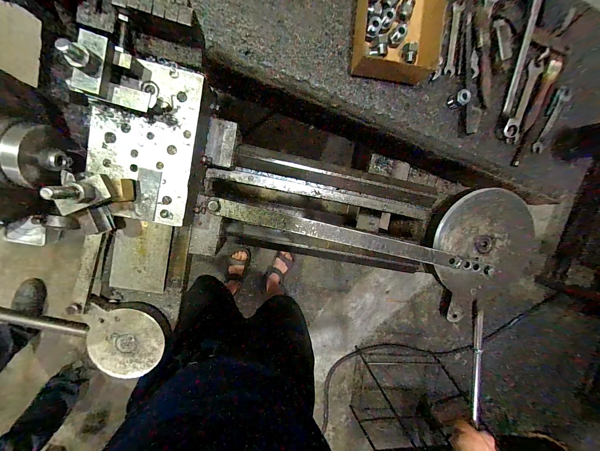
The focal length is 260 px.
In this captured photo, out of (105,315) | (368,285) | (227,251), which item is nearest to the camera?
(105,315)

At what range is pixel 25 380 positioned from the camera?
4.227ft

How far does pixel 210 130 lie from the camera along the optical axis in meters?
0.35

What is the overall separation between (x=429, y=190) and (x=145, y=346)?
0.49 metres

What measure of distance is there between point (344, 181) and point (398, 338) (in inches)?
52.68

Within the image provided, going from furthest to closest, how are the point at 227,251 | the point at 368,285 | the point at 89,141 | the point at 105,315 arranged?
the point at 368,285, the point at 227,251, the point at 105,315, the point at 89,141

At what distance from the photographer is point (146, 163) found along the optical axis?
0.30 metres

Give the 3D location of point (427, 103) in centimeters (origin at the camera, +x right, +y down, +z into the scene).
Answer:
(21.0, -20.2, 42.3)

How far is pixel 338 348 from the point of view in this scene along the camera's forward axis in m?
1.38

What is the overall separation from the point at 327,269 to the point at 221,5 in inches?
44.06

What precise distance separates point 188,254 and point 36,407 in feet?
3.94

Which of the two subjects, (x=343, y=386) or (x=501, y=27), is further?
(x=343, y=386)

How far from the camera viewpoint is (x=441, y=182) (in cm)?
57.2

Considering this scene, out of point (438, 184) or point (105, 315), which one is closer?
point (105, 315)

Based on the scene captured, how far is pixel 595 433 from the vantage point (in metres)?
1.71

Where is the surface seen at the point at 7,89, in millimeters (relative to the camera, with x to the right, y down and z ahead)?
(-291, -134, 254)

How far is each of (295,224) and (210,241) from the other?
126 mm

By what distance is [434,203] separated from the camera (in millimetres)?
433

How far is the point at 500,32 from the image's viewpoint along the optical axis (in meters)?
0.42

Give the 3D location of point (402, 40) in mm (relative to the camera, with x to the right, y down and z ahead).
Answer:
(158, -283, 393)

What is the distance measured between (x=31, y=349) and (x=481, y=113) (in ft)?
6.55

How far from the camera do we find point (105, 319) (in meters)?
0.34

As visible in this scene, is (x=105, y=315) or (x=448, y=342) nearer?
(x=105, y=315)
